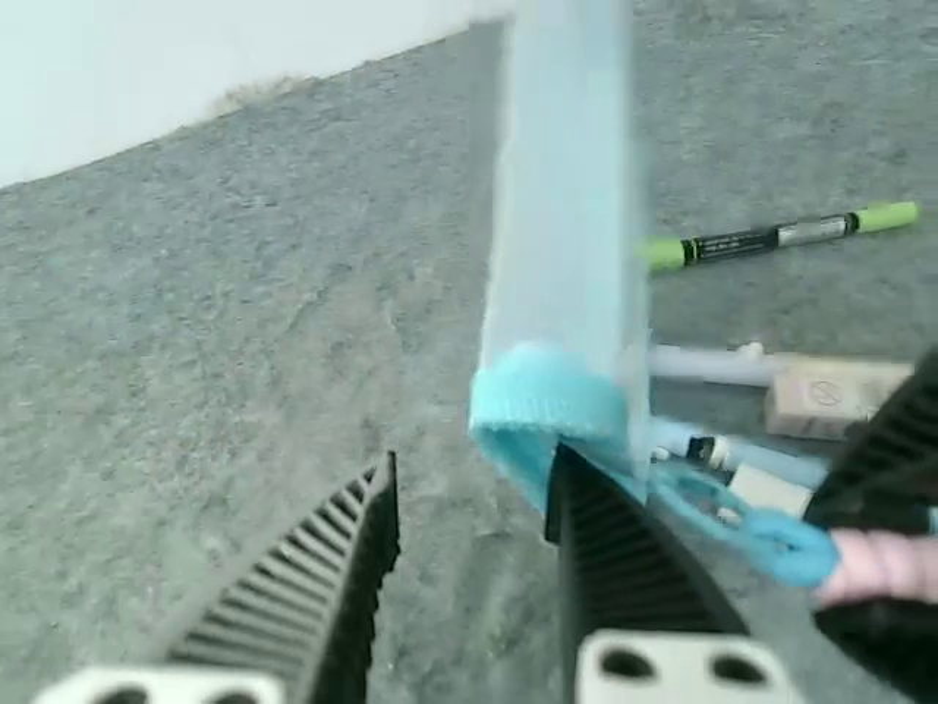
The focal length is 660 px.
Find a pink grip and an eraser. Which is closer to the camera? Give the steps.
Pink grip: at (894, 565), depth ≈ 11.3 cm
Eraser: at (818, 396), depth ≈ 22.1 cm
Comparison: 11.3 < 22.1
Closer to the camera: pink grip
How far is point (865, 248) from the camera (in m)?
0.27
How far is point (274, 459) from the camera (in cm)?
25.0
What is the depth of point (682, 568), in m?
0.09
